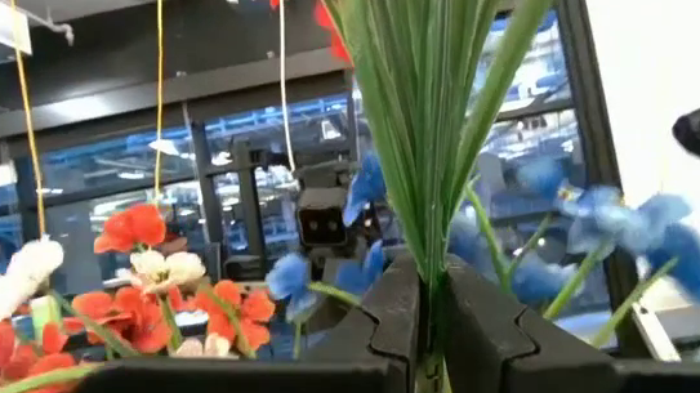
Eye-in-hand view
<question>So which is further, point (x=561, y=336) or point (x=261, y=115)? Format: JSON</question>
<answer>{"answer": "point (x=261, y=115)"}</answer>
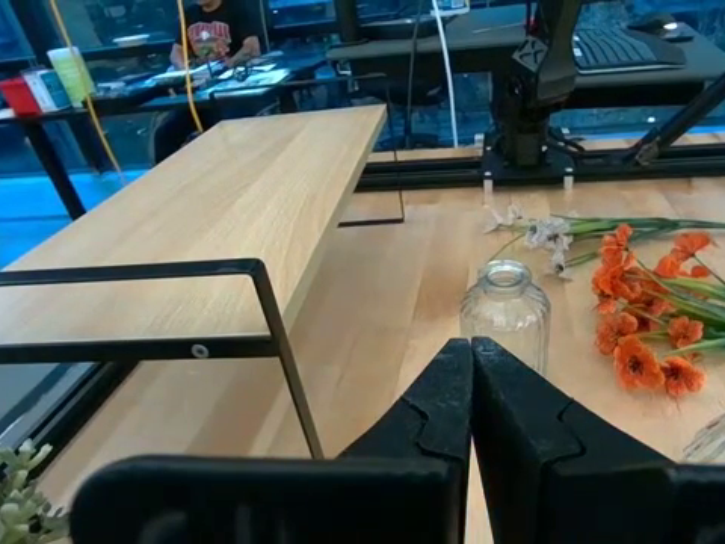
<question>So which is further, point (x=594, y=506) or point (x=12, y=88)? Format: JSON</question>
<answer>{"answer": "point (x=12, y=88)"}</answer>
